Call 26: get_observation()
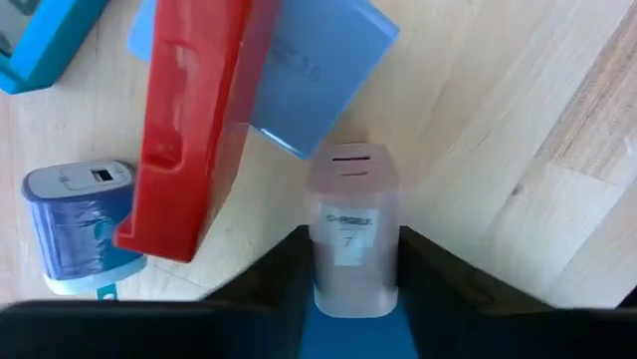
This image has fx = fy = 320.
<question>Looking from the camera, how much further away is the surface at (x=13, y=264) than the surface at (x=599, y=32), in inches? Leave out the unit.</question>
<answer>1.0</answer>
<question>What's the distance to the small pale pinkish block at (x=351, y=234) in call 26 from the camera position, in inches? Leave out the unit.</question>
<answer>3.4</answer>
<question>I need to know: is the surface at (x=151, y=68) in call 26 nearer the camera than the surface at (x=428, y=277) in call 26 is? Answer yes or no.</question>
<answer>yes</answer>
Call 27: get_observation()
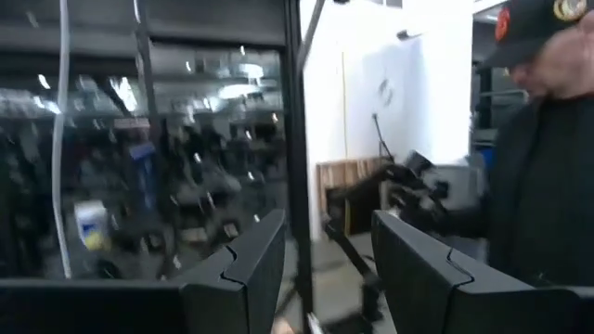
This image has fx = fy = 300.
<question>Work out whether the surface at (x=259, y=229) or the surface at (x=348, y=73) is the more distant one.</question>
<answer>surface at (x=348, y=73)</answer>
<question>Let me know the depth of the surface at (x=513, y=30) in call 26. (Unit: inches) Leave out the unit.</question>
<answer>4.2</answer>
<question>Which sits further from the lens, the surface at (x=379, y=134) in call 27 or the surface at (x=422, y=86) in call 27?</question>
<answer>surface at (x=379, y=134) in call 27</answer>
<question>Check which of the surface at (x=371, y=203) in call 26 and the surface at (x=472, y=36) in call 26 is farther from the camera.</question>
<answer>surface at (x=472, y=36) in call 26</answer>
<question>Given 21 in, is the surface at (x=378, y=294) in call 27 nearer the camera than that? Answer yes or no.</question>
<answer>no</answer>
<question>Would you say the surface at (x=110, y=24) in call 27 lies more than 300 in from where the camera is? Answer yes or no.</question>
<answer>no</answer>
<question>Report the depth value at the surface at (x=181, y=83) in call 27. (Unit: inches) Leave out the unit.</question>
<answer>131.5</answer>
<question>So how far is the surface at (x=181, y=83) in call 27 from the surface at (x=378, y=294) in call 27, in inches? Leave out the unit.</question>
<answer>124.4</answer>
